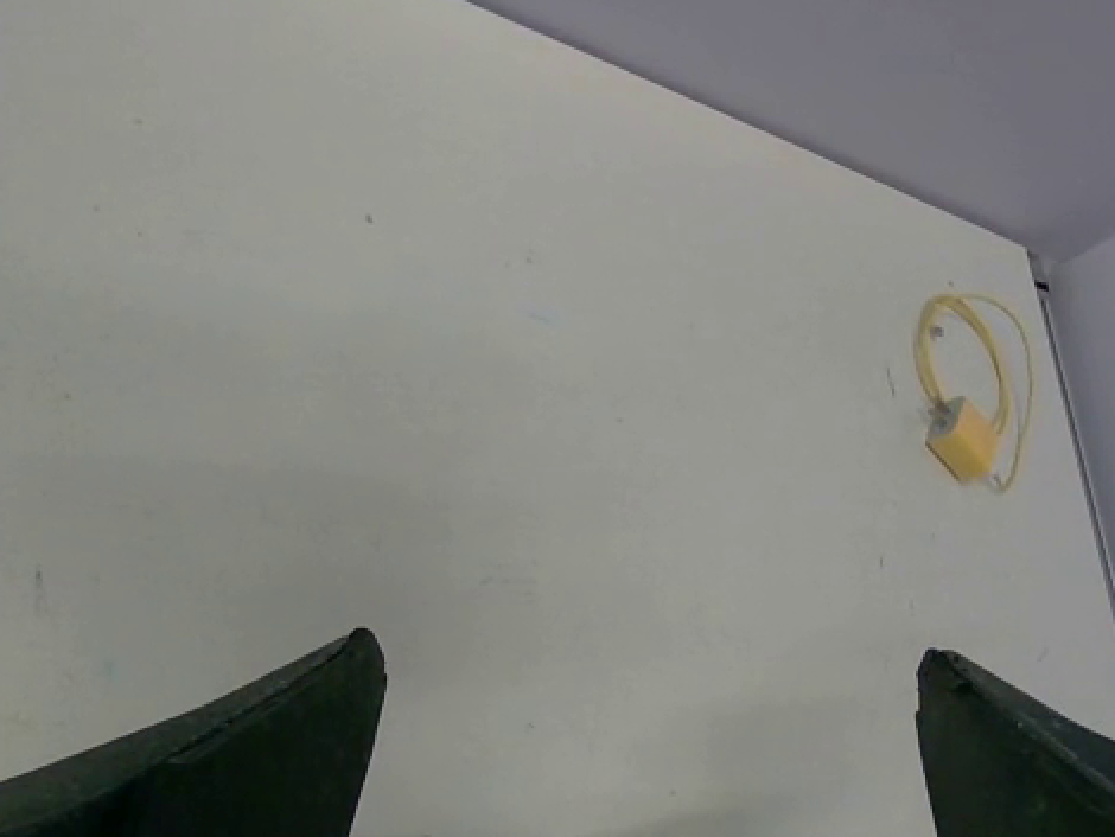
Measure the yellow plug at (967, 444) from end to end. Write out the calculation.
Real span ≈ 5.5 cm
Edge pixels: (935, 411), (990, 467)
Span in the image = √((990 - 935)² + (467 - 411)²) = 78 px
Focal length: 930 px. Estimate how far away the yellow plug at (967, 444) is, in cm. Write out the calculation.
Depth = focal length × real span / span in the image = 930 × 5.5 / 78 = 65.6 cm
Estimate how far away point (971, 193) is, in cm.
73.7
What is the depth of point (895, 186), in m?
0.709
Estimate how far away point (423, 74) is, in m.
0.452
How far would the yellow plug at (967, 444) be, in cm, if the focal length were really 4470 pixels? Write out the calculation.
Depth = focal length × real span / span in the image = 4470 × 5.5 / 78 = 315.2 cm
